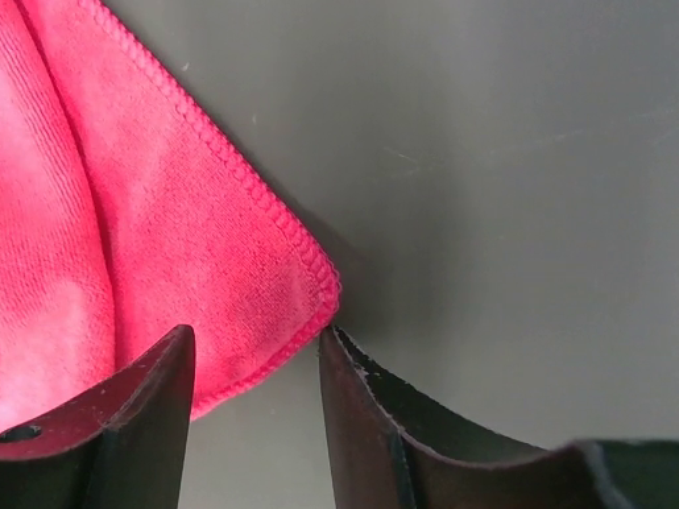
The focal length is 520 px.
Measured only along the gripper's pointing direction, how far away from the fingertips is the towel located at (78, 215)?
3.8 centimetres
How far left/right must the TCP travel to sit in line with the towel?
5.7 centimetres to the left
